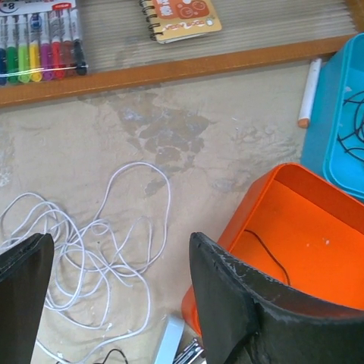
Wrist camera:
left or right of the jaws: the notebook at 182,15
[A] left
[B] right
[B] right
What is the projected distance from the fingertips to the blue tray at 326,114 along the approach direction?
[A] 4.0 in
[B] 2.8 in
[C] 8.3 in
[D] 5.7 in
[C] 8.3 in
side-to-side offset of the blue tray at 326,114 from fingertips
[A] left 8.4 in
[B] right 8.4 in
[B] right 8.4 in
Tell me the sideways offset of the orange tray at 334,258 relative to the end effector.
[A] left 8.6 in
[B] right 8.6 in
[B] right 8.6 in
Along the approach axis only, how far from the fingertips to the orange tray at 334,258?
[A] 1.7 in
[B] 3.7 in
[B] 3.7 in
